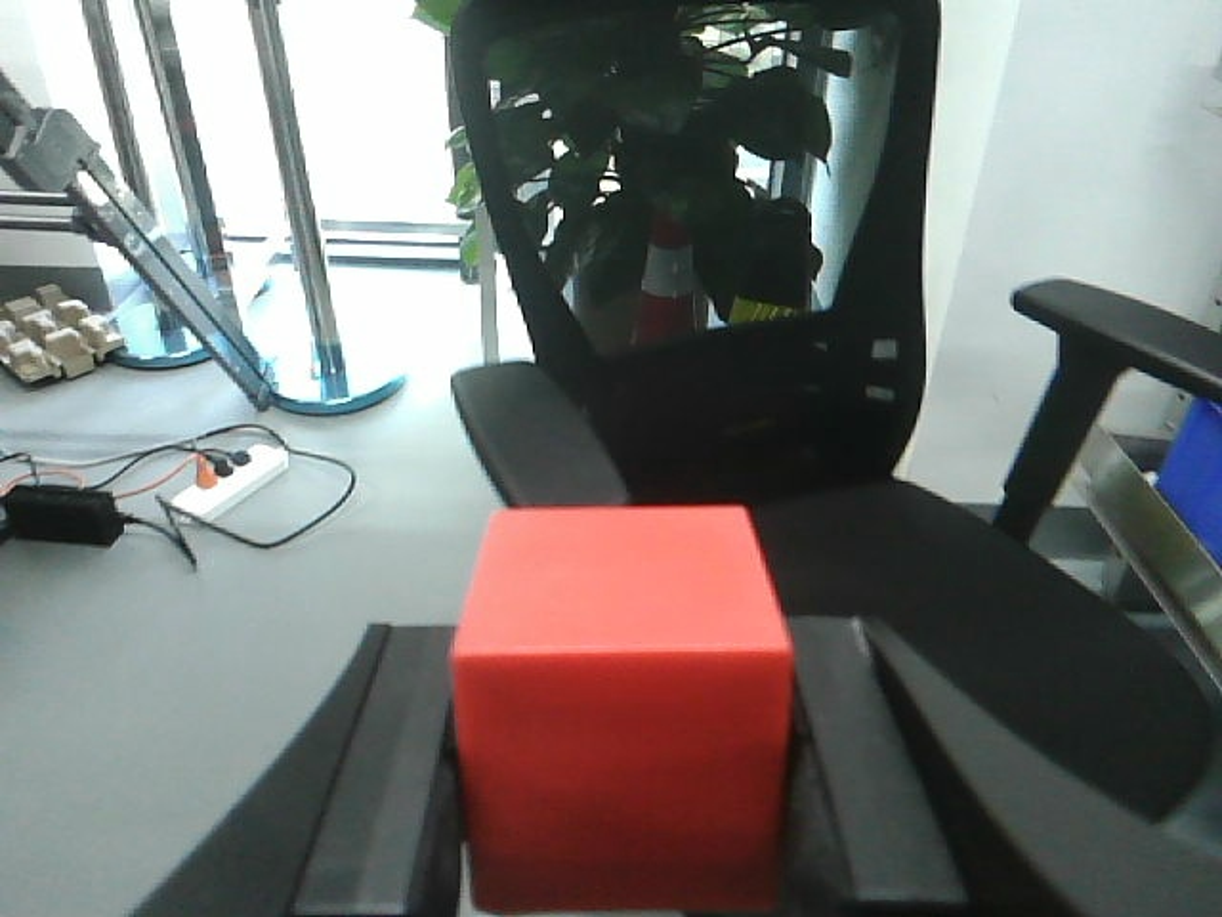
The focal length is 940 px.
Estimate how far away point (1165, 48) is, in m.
1.202
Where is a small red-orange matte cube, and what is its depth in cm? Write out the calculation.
Pixel: (621, 698)
Opposite edges: (456, 711), (793, 706)
Size in the image = √((793 - 456)² + (711 - 706)²) = 337 px
Physical size ≈ 3.4 cm
Distance = focal length × physical size / size in the image = 940 × 3.4 / 337 = 9.5 cm
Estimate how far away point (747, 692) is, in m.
0.095
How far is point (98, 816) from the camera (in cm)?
118.6
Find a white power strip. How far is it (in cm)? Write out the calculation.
Pixel: (226, 484)
Opposite edges: (185, 514), (284, 448)
Size in the image = √((284 - 185)² + (514 - 448)²) = 119 px
Physical size ≈ 22.8 cm
Distance = focal length × physical size / size in the image = 940 × 22.8 / 119 = 180.1 cm
